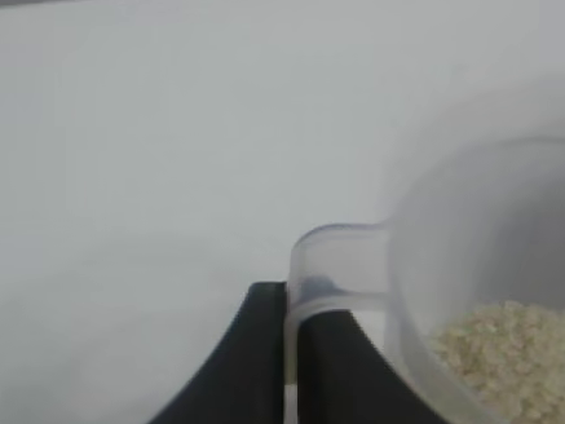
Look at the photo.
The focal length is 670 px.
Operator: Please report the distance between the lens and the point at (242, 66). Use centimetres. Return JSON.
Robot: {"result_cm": 30.7}
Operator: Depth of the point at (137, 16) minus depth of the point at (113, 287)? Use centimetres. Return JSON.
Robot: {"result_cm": 11.9}
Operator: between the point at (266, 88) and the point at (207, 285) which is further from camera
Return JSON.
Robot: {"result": "point at (266, 88)"}
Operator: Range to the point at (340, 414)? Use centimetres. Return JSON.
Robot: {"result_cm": 7.8}
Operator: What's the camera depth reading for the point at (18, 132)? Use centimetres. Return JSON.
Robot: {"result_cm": 27.1}
